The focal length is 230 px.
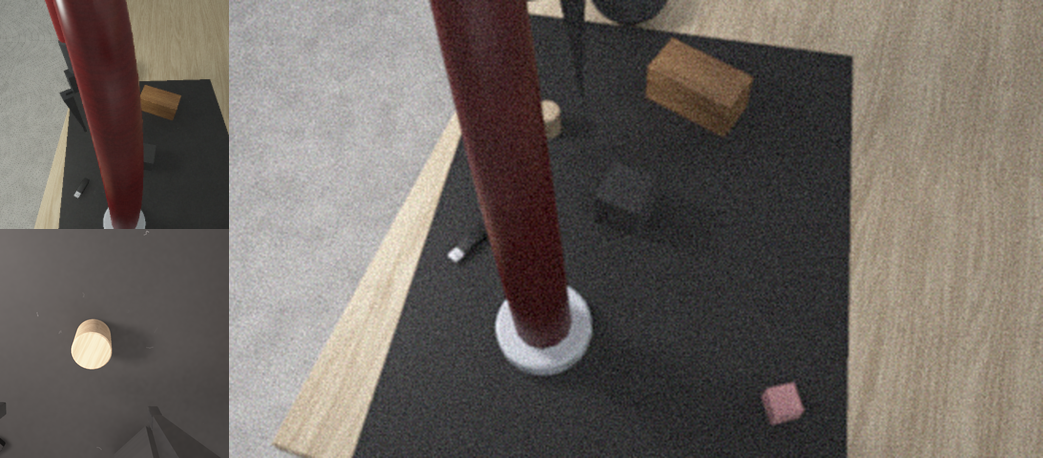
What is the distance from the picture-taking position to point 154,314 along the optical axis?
7.31 inches

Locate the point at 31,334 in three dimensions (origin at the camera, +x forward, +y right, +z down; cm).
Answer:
(18.7, -6.8, -0.7)

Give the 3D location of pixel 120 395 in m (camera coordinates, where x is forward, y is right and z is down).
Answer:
(0.213, 0.006, 0.048)

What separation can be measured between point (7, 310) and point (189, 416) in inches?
7.52

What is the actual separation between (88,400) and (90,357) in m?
0.068

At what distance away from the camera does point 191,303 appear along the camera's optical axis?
0.184 meters

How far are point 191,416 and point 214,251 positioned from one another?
0.489ft

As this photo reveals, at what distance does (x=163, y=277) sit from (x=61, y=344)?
9.8 cm

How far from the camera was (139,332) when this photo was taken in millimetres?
191

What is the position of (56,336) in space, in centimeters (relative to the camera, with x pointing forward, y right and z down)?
(18.9, -4.8, -0.6)

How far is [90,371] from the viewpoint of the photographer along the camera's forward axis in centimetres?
20.3

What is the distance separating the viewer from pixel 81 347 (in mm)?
158

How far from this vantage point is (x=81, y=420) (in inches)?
8.75

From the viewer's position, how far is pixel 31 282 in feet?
0.564

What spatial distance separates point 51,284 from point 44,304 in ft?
0.055

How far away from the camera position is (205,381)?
0.211 m

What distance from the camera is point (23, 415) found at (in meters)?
0.217
